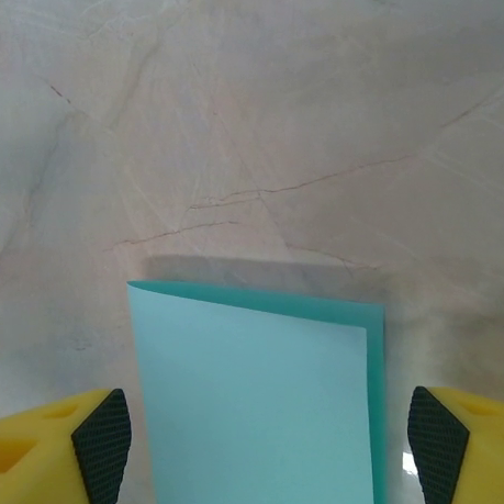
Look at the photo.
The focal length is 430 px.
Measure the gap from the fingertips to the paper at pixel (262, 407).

1.8 inches

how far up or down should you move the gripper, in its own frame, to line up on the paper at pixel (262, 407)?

down: 1.3 inches

